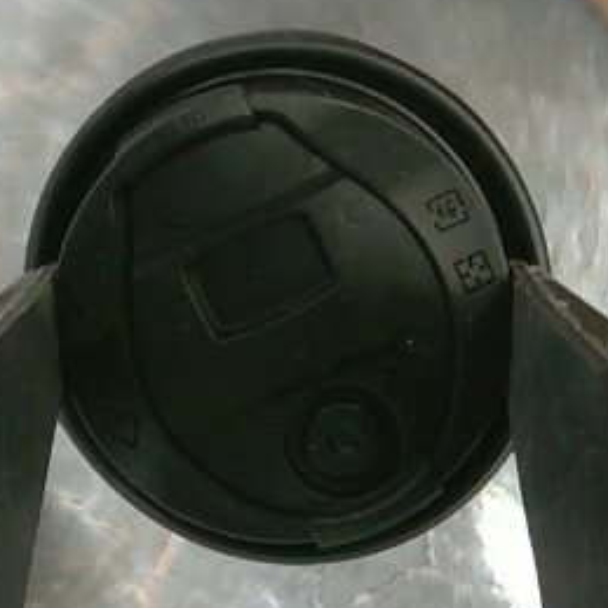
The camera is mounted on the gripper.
object width the takeout coffee: 7.8 cm
